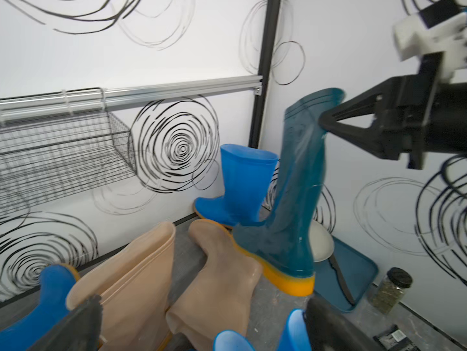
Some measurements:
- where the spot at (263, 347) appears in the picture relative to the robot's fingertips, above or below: below
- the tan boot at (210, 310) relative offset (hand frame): right: 11 millimeters, down: 324 millimeters, forward: 214 millimeters
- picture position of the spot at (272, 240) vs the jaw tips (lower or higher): higher
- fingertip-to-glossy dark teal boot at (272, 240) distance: 252 millimeters
